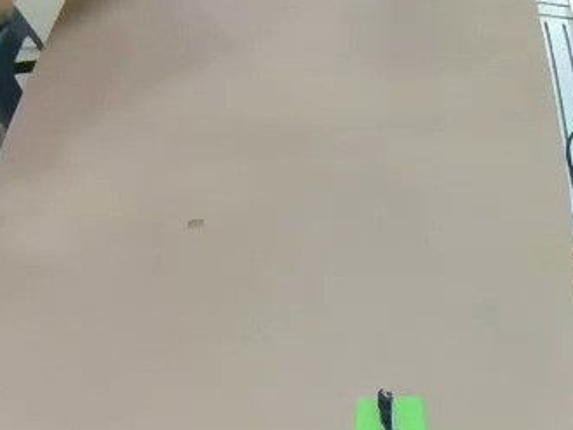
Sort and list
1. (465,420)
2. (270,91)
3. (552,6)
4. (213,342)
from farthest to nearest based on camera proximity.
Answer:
1. (552,6)
2. (270,91)
3. (213,342)
4. (465,420)

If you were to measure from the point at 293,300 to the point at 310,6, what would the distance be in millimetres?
371

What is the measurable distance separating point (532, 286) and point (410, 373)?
138mm

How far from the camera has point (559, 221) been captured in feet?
1.829

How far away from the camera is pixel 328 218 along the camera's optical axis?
1.892 ft

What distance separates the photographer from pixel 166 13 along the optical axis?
2.414 ft

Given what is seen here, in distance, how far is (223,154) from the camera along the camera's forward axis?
2.038ft

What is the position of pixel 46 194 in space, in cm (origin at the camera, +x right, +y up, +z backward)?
(-24.7, 2.4, -61.6)

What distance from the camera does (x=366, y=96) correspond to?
0.645m

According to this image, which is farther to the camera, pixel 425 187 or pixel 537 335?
pixel 425 187

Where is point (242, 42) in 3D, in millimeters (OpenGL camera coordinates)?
(-51, 196, -699)

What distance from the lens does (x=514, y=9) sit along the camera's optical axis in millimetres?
703

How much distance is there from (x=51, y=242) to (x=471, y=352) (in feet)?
1.320

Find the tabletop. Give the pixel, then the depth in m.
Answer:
(298, 178), 0.601 m

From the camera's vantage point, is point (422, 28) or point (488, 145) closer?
point (488, 145)

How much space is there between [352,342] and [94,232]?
266 millimetres

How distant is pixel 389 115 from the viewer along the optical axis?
63.1 cm

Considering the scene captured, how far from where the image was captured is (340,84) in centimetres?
65.7
